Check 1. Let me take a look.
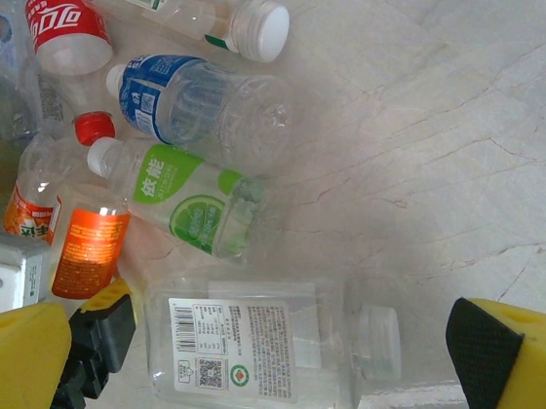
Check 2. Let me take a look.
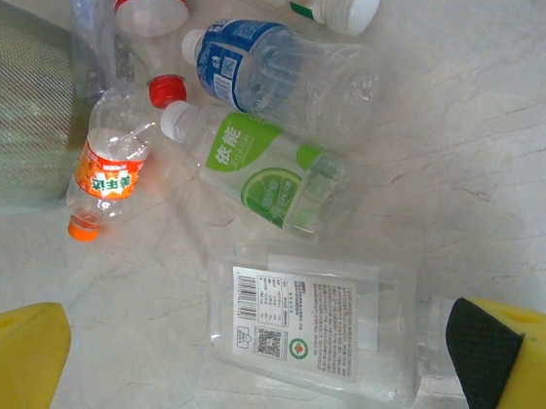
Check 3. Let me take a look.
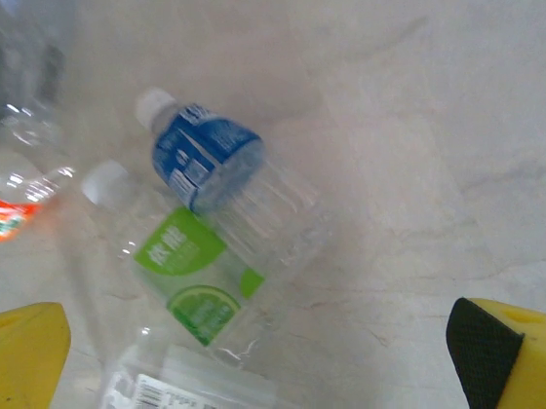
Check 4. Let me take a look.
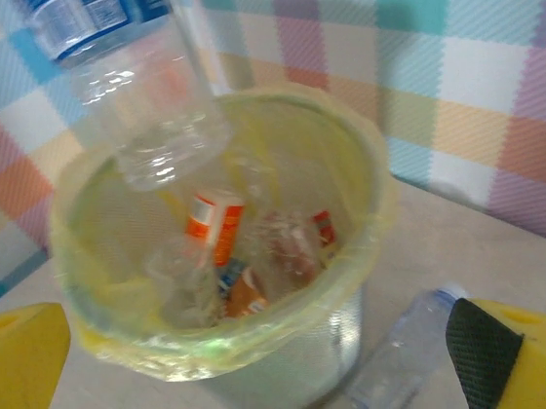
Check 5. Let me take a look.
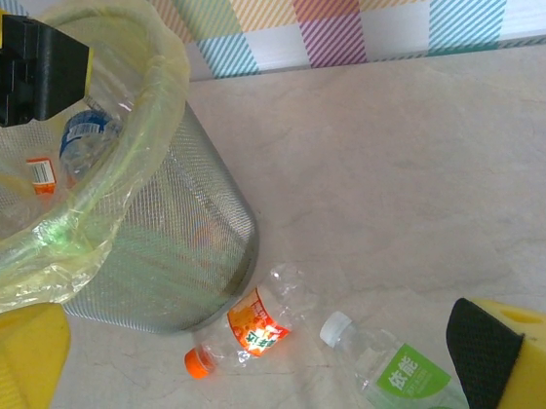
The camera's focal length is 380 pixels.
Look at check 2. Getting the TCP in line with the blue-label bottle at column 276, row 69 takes 0.5 inches to the right and 1.1 inches up.
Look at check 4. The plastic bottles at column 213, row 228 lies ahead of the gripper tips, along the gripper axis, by 11.2 inches.
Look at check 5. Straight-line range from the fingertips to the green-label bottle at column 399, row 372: 10.9 inches.
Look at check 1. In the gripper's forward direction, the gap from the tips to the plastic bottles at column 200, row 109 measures 6.4 inches.
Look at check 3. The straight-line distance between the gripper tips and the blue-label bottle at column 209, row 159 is 5.8 inches.
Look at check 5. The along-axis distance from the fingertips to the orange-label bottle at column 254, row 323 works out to 7.9 inches.
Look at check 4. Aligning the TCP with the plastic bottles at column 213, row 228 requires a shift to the left.
